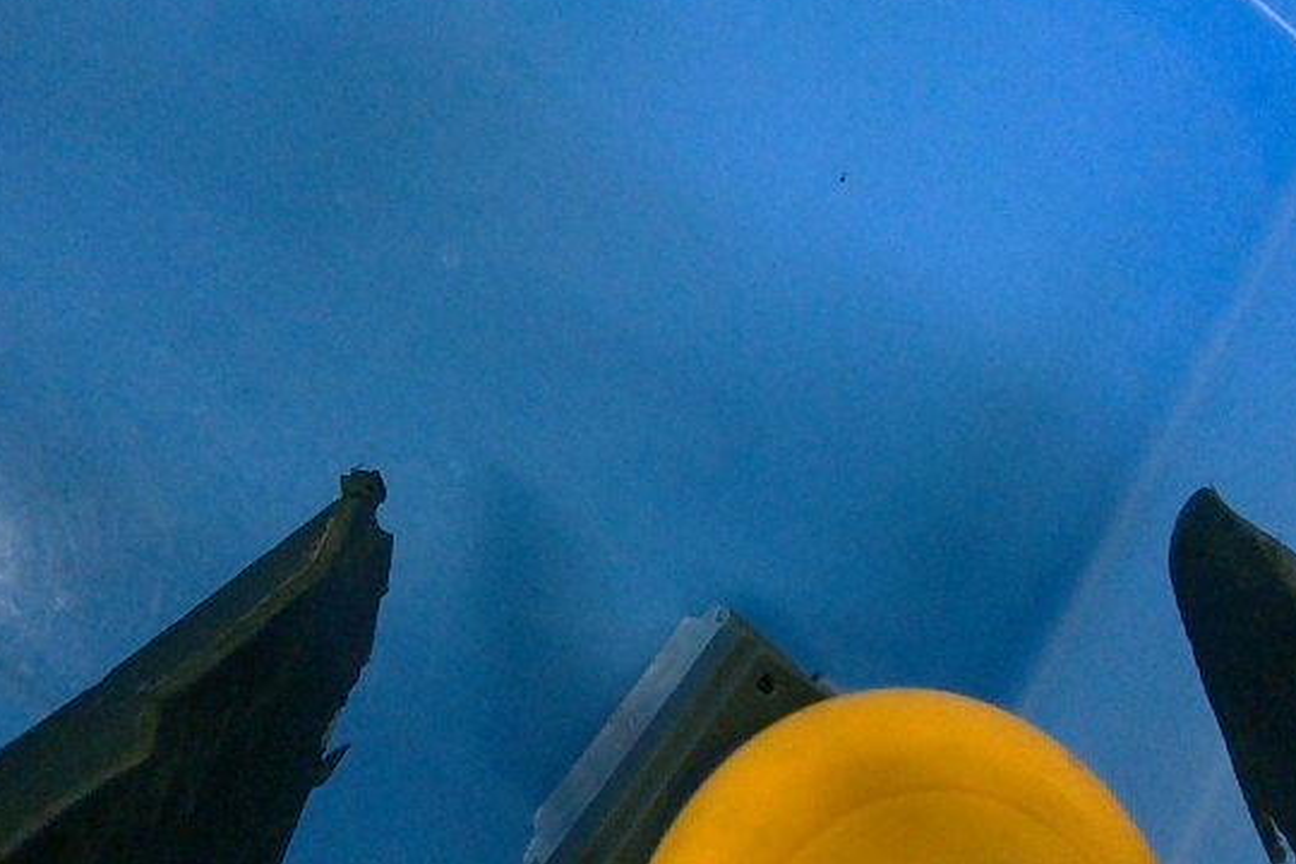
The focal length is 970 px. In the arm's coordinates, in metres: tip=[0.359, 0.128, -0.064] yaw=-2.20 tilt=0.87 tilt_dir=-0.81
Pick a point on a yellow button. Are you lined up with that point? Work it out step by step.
Yellow button: at (906, 781)
Spot straight below the gripper: (709, 561)
Error right in the image ≈ 0.001 m
Error up in the image ≈ -0.020 m
Image right, in the arm's axes = (cos(yaw), sin(yaw)) = (cos(-2.20), sin(-2.20)) = (-0.589, -0.808)
Image up, in the arm's axes = (-sin(yaw), cos(yaw)) = (0.808, -0.589)
Move = error right × image right + error up × image up = 0.001 × (-0.589, -0.808) + (-0.020) × (0.808, -0.589) = (-0.017, 0.011) m
Goal = tip + move = (0.359, 0.128) + (-0.017, 0.011) = (0.342, 0.139) m
Length of the move = √((-0.017)² + 0.011²) = 0.02025 m
Lined up (within 0.02 m)? 0.02025 ≥ 0.02, so no
